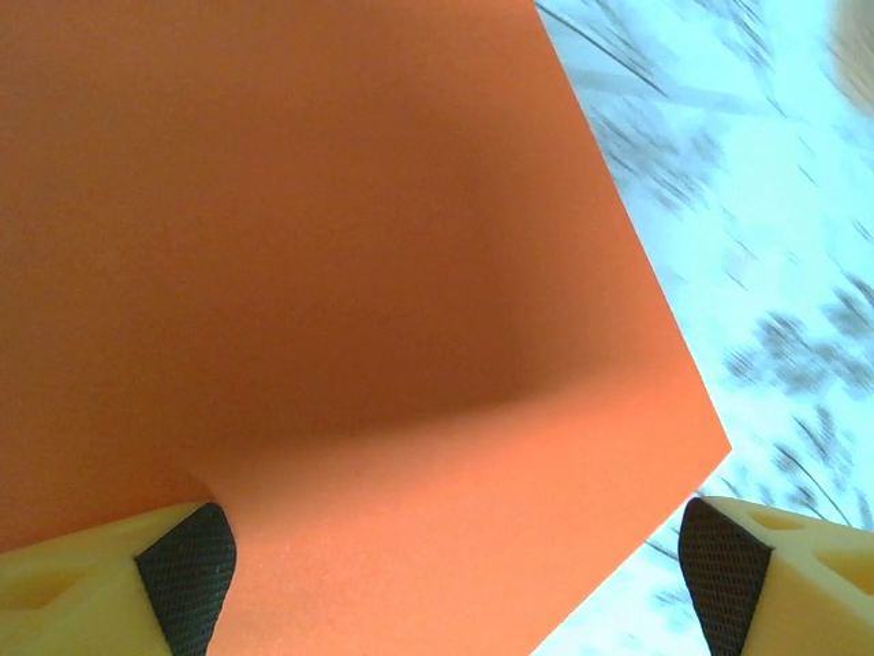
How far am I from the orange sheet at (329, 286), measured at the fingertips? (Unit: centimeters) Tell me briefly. Estimated at 4.7 cm.
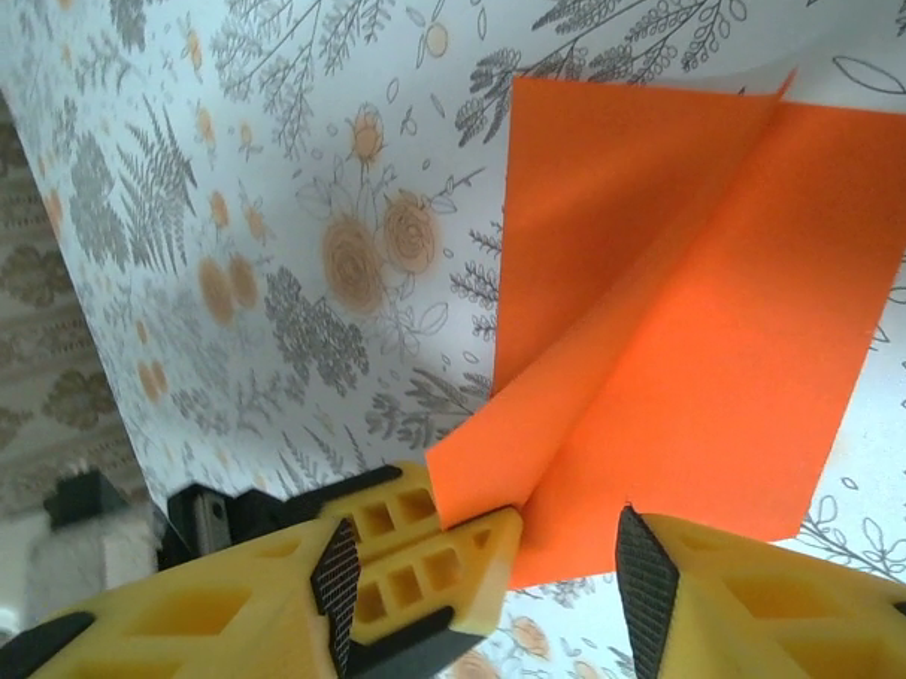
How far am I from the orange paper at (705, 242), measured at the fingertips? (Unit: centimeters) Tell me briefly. Estimated at 8.4 cm.
